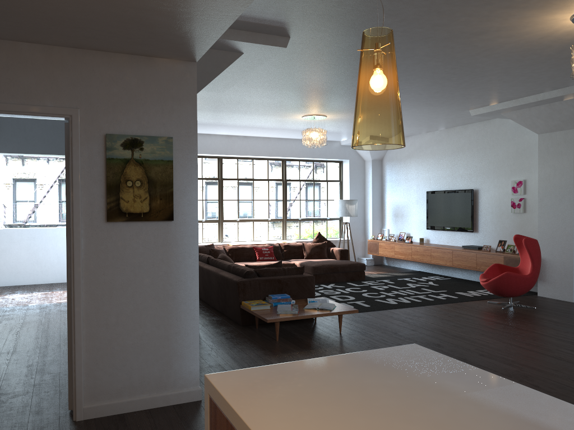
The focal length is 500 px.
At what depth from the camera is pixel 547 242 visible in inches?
302

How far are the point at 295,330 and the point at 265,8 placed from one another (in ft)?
11.5

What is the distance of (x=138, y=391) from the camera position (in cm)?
351

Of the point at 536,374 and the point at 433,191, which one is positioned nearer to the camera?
the point at 536,374

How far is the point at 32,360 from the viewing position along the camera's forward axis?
183 inches

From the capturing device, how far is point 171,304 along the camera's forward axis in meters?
3.60

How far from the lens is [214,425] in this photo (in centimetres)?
161

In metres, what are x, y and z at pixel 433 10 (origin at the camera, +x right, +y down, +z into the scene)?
(1.17, -1.63, 3.96)

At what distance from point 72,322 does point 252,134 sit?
777 centimetres

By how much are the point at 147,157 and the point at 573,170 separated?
21.0ft

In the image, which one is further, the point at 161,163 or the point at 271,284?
the point at 271,284

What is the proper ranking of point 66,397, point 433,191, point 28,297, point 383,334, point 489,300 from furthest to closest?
point 433,191
point 28,297
point 489,300
point 383,334
point 66,397

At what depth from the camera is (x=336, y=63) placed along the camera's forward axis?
17.8ft

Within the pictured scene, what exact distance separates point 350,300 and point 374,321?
1292mm

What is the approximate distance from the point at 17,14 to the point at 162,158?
1.22m

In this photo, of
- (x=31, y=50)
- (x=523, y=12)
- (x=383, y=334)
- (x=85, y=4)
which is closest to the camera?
(x=85, y=4)

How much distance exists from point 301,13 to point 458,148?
663cm

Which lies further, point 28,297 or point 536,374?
point 28,297

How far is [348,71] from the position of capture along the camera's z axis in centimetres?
576

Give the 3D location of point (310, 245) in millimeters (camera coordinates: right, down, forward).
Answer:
(495, 635, 10328)

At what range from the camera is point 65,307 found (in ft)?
23.4

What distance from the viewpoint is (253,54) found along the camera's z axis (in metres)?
4.79

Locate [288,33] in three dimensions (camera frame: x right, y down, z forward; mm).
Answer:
(13, -1632, 4461)
